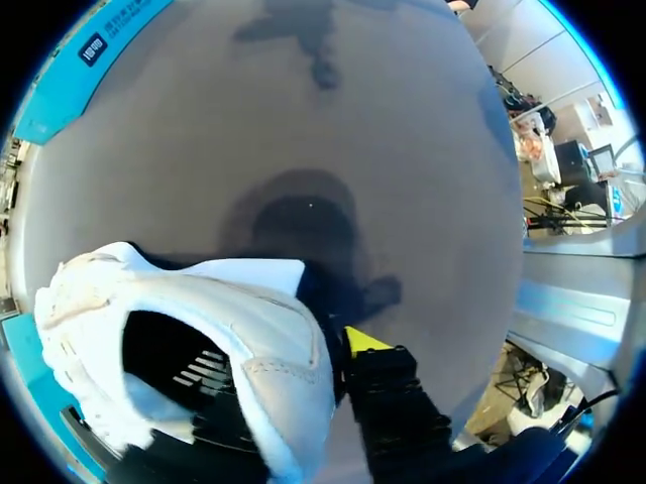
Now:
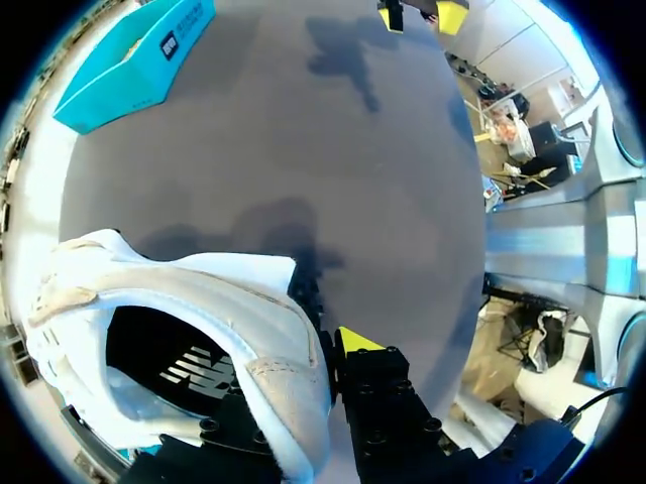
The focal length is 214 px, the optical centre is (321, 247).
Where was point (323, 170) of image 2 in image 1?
[193, 216]
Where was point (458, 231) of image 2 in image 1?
[468, 328]
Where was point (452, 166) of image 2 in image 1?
[481, 202]
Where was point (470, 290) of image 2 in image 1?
[462, 404]
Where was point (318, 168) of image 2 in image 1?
[186, 212]
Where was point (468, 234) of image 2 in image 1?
[485, 328]
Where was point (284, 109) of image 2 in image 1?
[168, 105]
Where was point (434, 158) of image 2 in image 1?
[448, 184]
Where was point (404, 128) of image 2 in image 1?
[388, 118]
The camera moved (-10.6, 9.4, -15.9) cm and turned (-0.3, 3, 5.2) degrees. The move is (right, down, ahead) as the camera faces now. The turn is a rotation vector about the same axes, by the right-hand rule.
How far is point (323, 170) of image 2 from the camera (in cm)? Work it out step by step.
Same point in image 1: (193, 216)
Lens distortion: too large to triangulate
Depth ≈ 29.0 cm
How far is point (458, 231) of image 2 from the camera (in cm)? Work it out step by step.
Same point in image 1: (468, 328)
Lens distortion: too large to triangulate
Depth ≈ 32.8 cm
